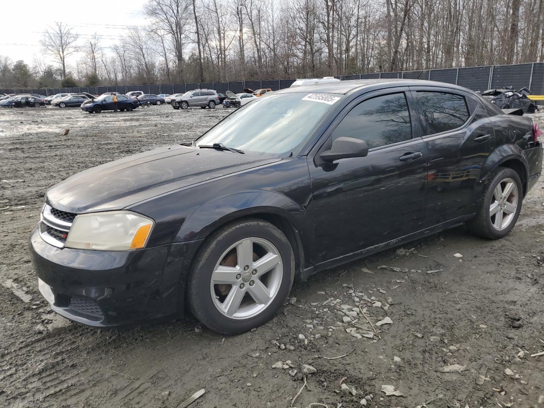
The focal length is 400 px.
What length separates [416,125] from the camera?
3596mm

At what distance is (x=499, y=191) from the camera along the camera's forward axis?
418cm

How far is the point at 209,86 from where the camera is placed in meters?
59.9

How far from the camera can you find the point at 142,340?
2717mm

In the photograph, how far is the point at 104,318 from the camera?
7.70 ft

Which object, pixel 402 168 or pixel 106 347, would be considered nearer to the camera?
pixel 106 347

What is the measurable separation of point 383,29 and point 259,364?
168 ft

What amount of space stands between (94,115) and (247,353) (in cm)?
3172

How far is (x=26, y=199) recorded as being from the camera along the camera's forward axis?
652cm

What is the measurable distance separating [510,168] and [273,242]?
2985 mm

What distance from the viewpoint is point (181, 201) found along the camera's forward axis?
97.0 inches

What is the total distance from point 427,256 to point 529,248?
110 centimetres

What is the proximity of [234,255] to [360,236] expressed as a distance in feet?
3.68

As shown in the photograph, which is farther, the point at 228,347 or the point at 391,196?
the point at 391,196

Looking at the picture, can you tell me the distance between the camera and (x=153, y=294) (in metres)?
2.38

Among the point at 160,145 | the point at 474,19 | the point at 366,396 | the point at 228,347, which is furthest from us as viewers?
the point at 474,19

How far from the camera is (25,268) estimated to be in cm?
384

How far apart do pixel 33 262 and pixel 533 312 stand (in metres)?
3.56

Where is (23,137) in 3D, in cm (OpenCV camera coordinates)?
(-998, -265, 1602)

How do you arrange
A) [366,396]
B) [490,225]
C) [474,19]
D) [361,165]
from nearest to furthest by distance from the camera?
[366,396] < [361,165] < [490,225] < [474,19]

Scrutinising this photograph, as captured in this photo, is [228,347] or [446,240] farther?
[446,240]

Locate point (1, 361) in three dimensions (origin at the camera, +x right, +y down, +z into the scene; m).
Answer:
(-1.71, 0.99, 2.52)

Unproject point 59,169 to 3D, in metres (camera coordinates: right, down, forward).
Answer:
(-4.82, -0.78, 9.04)
